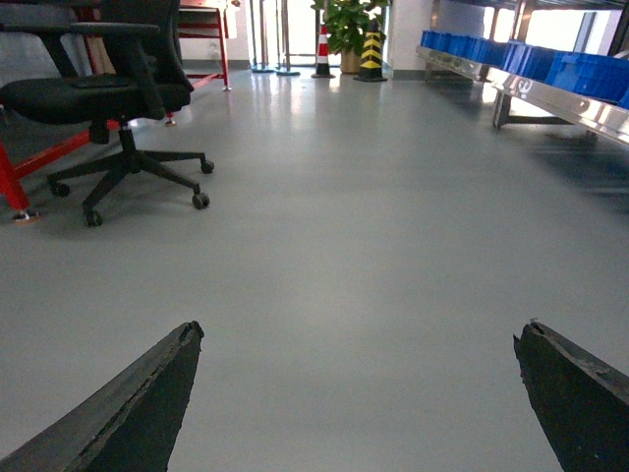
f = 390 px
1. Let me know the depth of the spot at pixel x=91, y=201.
1351 mm
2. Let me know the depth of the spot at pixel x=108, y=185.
1421 mm
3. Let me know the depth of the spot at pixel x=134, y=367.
82 mm
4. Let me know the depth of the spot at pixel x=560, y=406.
83 mm
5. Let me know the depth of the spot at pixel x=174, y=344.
89 mm
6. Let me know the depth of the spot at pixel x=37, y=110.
1143 mm
